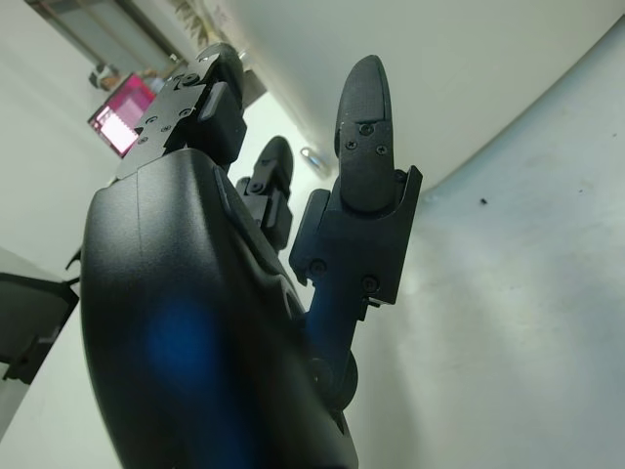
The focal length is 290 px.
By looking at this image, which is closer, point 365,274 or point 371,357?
point 365,274

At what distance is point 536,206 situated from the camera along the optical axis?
0.128m

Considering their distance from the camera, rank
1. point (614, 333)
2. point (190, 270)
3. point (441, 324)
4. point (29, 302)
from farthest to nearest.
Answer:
point (29, 302)
point (441, 324)
point (614, 333)
point (190, 270)

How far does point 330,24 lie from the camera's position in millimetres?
121

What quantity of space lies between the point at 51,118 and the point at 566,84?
2273 mm

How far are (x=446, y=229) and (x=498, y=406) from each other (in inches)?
3.15

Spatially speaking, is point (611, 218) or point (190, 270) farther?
point (611, 218)

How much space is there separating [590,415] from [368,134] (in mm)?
106

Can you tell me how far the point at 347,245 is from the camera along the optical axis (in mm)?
77

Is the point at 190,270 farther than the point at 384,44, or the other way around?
the point at 384,44

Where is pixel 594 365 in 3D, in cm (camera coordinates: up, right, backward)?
(-4.4, 9.1, -8.8)

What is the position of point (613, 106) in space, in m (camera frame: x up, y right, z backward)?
(0.057, 0.145, -0.131)

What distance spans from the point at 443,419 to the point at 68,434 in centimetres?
34.8

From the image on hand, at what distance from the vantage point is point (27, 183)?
58.71 inches

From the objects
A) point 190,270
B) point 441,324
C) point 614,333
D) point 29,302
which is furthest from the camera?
point 29,302

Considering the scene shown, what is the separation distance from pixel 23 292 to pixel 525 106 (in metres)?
1.296

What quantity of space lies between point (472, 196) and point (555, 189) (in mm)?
34

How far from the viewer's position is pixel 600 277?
100 millimetres

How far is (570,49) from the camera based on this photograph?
141 millimetres

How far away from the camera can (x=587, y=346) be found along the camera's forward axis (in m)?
0.092

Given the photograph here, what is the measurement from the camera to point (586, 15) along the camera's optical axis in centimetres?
13.5

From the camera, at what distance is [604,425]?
0.079 metres

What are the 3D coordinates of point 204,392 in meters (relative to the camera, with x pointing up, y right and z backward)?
(-0.028, -0.017, -0.049)
